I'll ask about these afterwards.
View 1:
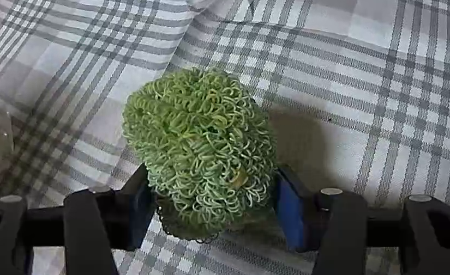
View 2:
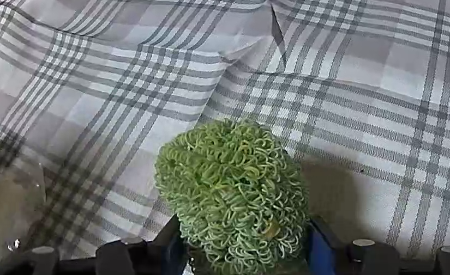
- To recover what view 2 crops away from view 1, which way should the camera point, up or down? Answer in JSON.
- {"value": "down"}
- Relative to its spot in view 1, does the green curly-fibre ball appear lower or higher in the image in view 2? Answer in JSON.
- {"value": "lower"}
